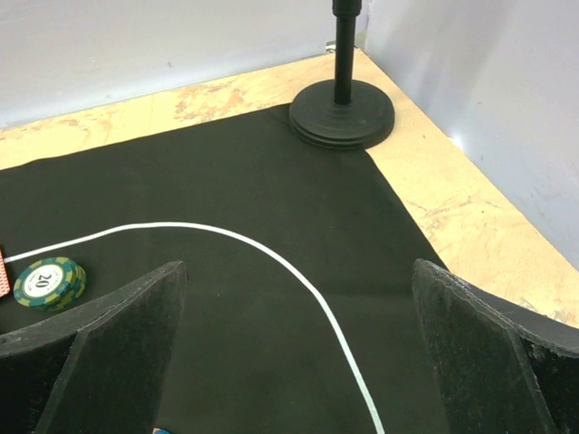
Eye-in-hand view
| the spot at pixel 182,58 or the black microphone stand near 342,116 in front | The black microphone stand near 342,116. |
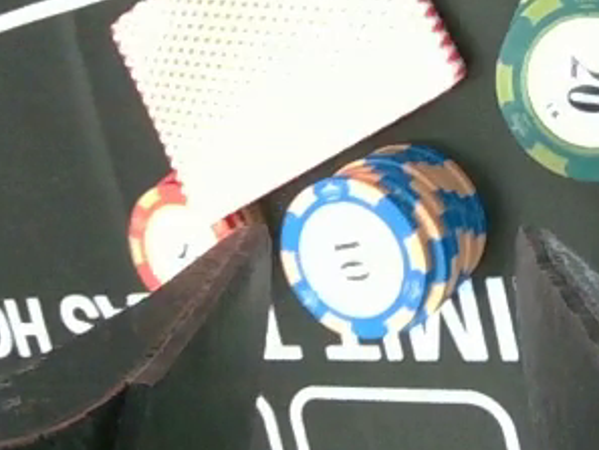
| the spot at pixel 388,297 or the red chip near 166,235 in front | The spot at pixel 388,297. |
